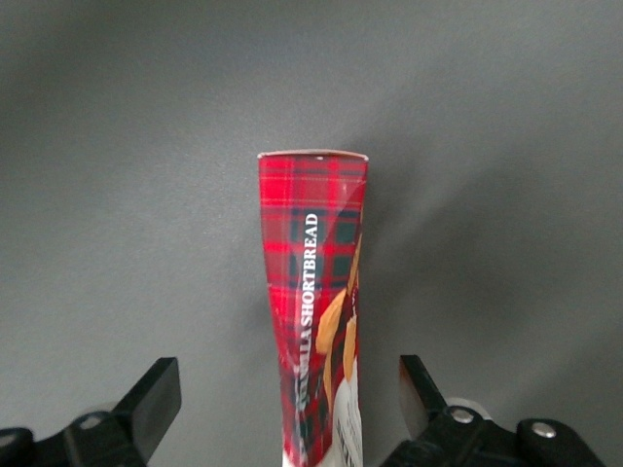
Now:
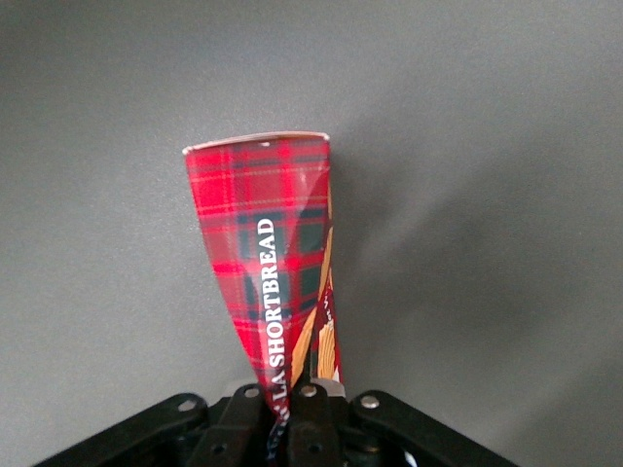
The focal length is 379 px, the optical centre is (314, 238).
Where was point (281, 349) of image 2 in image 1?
moved
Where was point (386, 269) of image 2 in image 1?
[394, 256]
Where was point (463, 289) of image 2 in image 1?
[462, 275]
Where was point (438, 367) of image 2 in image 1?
[437, 344]
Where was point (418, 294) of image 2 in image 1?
[421, 279]
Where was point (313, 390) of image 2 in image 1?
on the gripper
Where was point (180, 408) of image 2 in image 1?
on the gripper
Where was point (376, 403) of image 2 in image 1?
on the gripper
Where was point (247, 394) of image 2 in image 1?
on the gripper
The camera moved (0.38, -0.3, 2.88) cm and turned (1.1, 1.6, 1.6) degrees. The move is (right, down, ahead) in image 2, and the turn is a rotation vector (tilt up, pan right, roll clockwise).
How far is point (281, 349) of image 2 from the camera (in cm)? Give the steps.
In image 1: it moved, so can't triangulate
Estimated depth ≈ 11.0 cm
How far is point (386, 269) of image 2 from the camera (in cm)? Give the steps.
In image 1: (394, 256)
Lens distortion: small
Corrected for the turn = (394, 256) rotated by (-1.1, -1.6, -1.6) degrees = (384, 261)
Shift in y = 261 - 269 = -8 px, too small to triangulate
Estimated depth ≈ 21.3 cm
